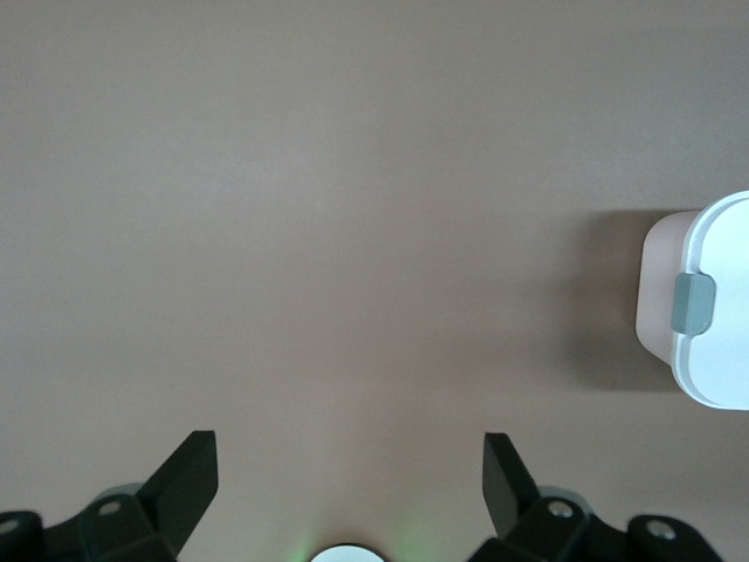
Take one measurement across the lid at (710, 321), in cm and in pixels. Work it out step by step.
True size: about 21.7 cm
Opposite edges: (710, 206), (710, 405)
Size in pixels = 405 - 206 = 199 px
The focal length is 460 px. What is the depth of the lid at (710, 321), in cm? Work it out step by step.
Distance = focal length * true size / size in pixels = 460 * 21.7 / 199 = 50.2 cm
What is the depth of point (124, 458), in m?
0.691
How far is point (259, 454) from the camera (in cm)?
68.3
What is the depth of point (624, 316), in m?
0.635
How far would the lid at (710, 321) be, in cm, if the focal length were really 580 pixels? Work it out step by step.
Distance = focal length * true size / size in pixels = 580 * 21.7 / 199 = 63.2 cm
